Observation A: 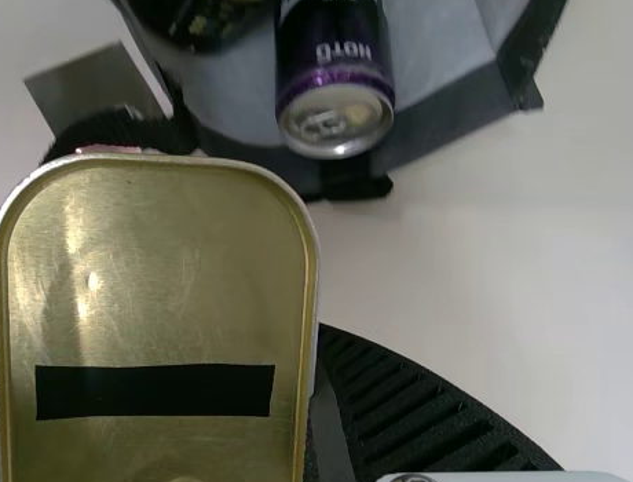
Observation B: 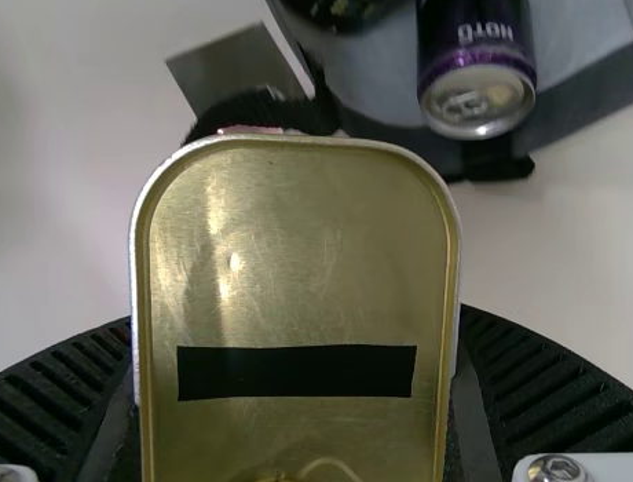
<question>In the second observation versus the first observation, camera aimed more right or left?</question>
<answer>left</answer>
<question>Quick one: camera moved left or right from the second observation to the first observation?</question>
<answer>right</answer>
